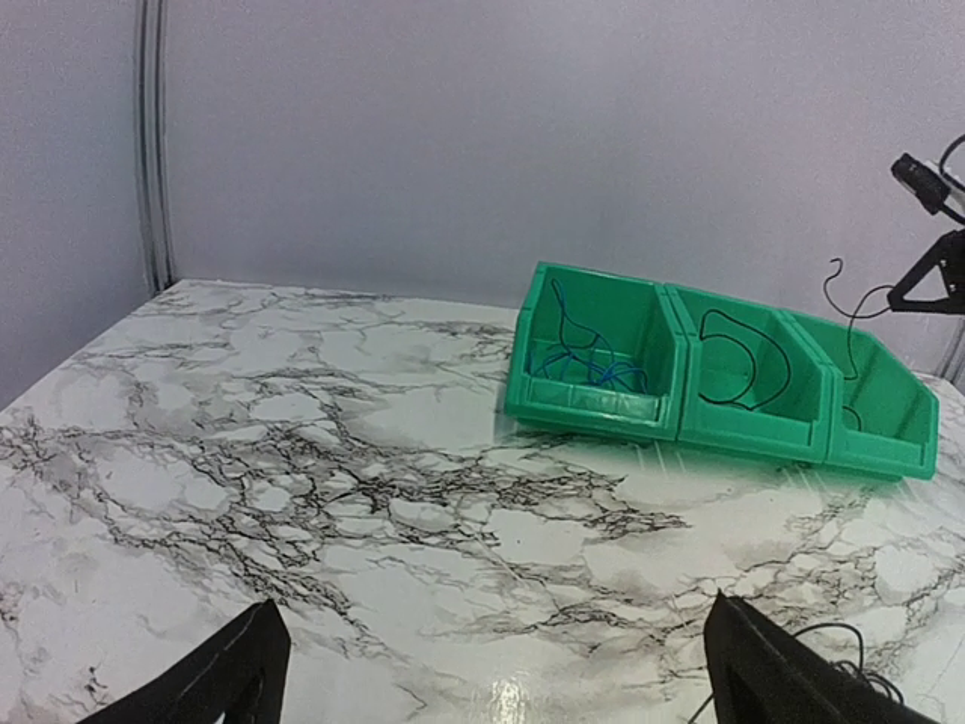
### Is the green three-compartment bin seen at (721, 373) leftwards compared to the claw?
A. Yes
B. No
B

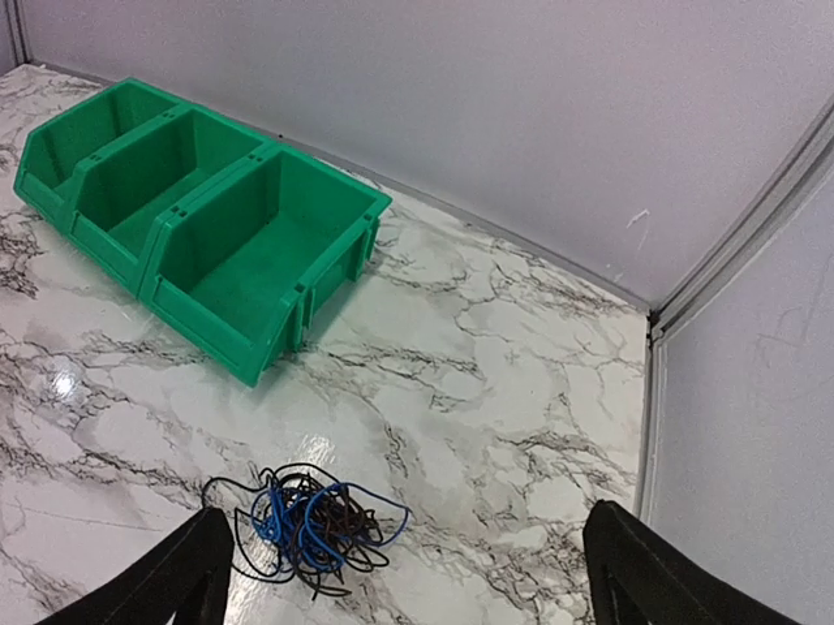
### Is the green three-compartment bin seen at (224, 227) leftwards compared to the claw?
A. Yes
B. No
A

